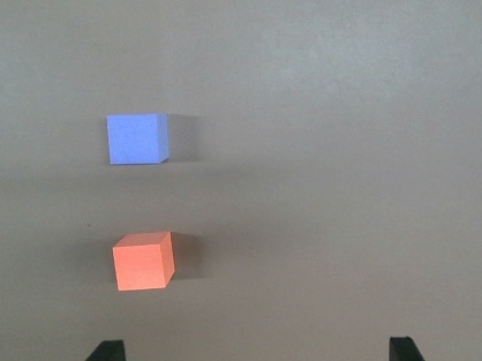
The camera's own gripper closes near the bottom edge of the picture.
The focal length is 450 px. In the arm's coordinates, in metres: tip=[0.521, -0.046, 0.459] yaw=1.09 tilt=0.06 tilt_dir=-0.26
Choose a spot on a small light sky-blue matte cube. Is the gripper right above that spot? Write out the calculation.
Small light sky-blue matte cube: pixel (137, 136)
Where the gripper would land: (272, 170)
Gap right in the image ≈ -0.164 m
Gap up in the image ≈ 0.052 m
Image right, in the arm's axes = (cos(yaw), sin(yaw)) = (cos(1.09), sin(1.09)) = (0.462, 0.887)
Image up, in the arm's axes = (-sin(yaw), cos(yaw)) = (-0.887, 0.462)
Move = gap right × image right + gap up × image up = -0.164 × (0.462, 0.887) + 0.052 × (-0.887, 0.462) = (-0.122, -0.121) m
New position = tip + move = (0.521, -0.046) + (-0.122, -0.121) = (0.399, -0.167) m
Length of the move = √((-0.122)² + (-0.121)²) = 0.172 m
Lined up (within 0.02 m)? 0.172 ≥ 0.02, so no
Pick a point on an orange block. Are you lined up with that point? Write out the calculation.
Orange block: pixel (142, 256)
Where the gripper would land: (272, 170)
Gap right in the image ≈ -0.168 m
Gap up in the image ≈ -0.101 m
Image right, in the arm's axes = (cos(yaw), sin(yaw)) = (cos(1.09), sin(1.09)) = (0.462, 0.887)
Image up, in the arm's axes = (-sin(yaw), cos(yaw)) = (-0.887, 0.462)
Move = gap right × image right + gap up × image up = -0.168 × (0.462, 0.887) + (-0.101) × (-0.887, 0.462) = (0.012, -0.196) m
New position = tip + move = (0.521, -0.046) + (0.012, -0.196) = (0.533, -0.242) m
Length of the move = √(0.012² + (-0.196)²) = 0.196 m
Lined up (within 0.02 m)? 0.196 ≥ 0.02, so no
